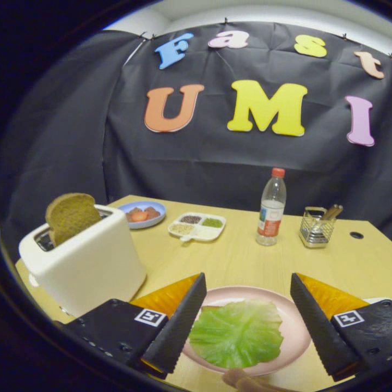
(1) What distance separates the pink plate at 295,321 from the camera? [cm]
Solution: approx. 17.3 cm
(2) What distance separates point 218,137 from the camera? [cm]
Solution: approx. 77.9 cm
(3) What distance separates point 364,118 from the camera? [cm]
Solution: approx. 47.7 cm
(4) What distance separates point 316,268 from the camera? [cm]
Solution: approx. 30.7 cm
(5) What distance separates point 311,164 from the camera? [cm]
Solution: approx. 66.0 cm
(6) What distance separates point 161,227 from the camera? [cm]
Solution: approx. 55.5 cm
